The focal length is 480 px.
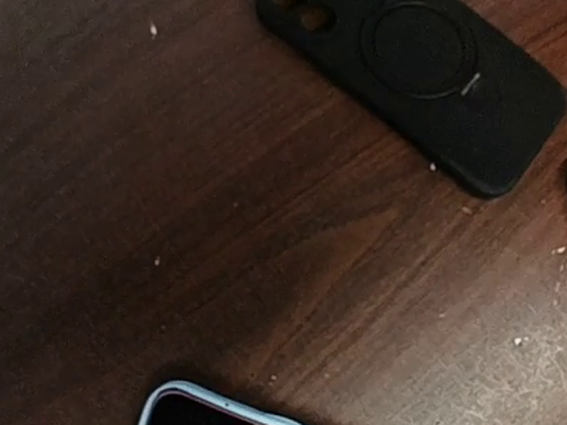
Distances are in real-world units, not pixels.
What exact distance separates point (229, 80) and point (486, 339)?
16.7 centimetres

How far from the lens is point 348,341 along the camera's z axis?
19.8 cm

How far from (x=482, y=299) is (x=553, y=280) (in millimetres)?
38

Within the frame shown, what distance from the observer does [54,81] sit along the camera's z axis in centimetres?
22.1

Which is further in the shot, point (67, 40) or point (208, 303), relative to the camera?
point (67, 40)

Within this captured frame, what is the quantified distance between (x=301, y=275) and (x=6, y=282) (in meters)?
0.144

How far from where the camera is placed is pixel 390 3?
20.8 centimetres

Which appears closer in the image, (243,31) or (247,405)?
(247,405)

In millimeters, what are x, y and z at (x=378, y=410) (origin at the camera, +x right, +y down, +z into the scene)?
(40, 86, 193)

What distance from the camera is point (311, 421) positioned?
7.62 inches

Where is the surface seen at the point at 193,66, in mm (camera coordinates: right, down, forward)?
(-44, -69, 219)

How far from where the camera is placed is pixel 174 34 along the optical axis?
222 mm

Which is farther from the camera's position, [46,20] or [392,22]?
[46,20]

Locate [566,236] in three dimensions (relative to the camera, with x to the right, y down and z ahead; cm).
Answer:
(13.5, 1.2, 20.1)

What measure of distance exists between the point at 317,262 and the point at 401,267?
0.120 ft

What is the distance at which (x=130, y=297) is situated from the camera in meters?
0.204

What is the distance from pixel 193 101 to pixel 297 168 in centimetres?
5.8

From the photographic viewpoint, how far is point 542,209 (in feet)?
0.668

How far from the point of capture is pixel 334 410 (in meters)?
0.194

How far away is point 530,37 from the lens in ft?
0.713

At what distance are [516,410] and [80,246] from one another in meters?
0.215
